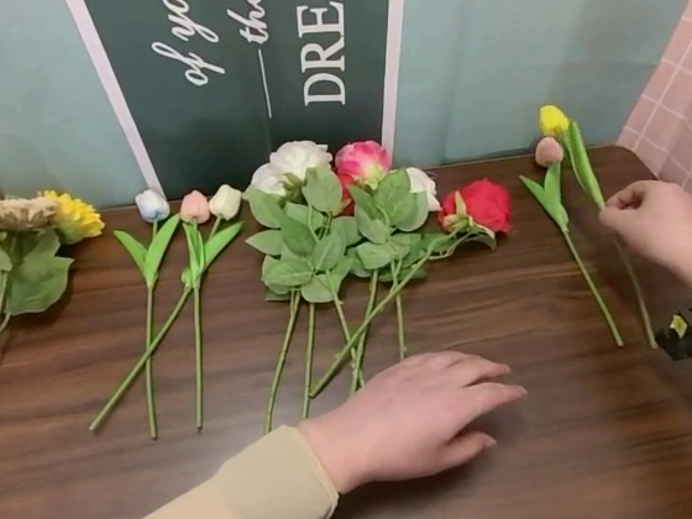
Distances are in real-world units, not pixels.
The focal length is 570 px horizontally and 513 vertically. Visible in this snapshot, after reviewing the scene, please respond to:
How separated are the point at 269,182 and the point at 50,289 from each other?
0.860 ft

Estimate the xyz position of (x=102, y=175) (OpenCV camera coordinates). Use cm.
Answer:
(-29.0, -11.2, 67.3)

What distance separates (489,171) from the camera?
76.1cm

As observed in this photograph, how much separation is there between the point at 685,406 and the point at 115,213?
2.176ft

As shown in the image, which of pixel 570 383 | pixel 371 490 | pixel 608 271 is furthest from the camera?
pixel 608 271

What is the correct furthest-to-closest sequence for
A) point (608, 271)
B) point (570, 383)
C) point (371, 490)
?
point (608, 271) → point (570, 383) → point (371, 490)

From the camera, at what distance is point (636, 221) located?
20.70 inches

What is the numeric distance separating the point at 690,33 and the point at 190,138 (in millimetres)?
595

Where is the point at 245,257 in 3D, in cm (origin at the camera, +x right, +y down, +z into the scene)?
(-11.4, -0.4, 65.0)

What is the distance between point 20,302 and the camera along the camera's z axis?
1.910 feet

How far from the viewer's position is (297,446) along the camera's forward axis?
402mm

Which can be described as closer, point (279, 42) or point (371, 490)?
point (371, 490)

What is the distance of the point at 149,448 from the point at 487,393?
0.298 meters

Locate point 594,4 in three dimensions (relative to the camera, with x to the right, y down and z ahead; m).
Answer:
(0.273, -0.310, 0.595)

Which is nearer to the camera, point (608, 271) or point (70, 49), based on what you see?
point (70, 49)

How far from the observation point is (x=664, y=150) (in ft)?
2.398

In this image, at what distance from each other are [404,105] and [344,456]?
1.496 feet

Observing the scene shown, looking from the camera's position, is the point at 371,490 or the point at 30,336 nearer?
the point at 371,490

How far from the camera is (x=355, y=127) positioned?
69.4 cm

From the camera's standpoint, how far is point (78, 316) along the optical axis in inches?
23.97

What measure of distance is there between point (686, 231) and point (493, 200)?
0.682 ft

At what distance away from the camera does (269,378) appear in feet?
1.845

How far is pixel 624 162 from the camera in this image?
29.58 inches
